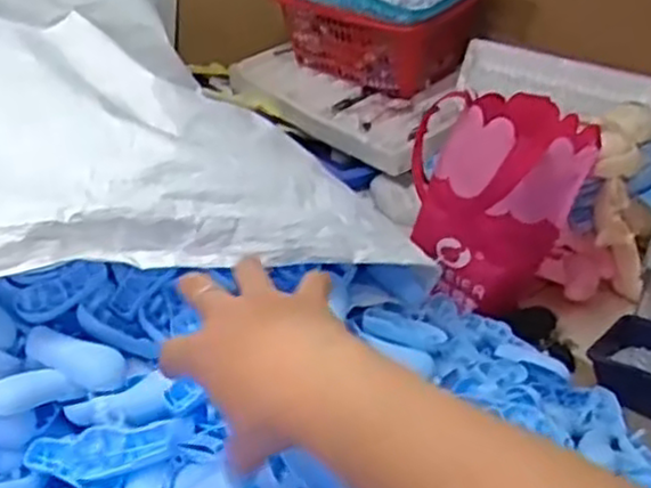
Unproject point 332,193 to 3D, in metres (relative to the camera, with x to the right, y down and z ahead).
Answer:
(0.005, -0.041, 0.674)

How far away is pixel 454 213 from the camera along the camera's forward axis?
806mm

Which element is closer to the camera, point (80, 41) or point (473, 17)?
point (80, 41)

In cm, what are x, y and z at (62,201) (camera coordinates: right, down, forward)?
(-17.3, -2.8, 53.2)

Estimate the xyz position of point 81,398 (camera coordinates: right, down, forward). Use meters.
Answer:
(-0.160, 0.101, 0.531)

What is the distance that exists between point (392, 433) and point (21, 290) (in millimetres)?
349

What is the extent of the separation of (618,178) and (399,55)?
0.358 metres

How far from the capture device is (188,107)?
2.401ft

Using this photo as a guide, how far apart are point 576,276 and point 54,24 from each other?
23.78 inches

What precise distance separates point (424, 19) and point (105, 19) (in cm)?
44.3

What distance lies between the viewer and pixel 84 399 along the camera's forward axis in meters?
0.531

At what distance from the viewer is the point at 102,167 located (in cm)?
57.2

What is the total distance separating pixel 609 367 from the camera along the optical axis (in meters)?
0.741

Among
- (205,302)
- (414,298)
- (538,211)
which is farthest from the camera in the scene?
(538,211)

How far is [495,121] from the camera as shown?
2.465 ft

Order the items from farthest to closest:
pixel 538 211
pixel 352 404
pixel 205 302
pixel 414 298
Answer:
pixel 538 211 → pixel 414 298 → pixel 205 302 → pixel 352 404

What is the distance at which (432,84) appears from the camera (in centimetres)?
115.2

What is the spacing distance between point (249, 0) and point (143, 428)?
0.986m

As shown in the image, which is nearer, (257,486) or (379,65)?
(257,486)

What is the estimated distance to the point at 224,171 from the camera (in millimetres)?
606

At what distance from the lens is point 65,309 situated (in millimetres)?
560

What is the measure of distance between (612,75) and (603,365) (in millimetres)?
479

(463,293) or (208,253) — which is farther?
(463,293)
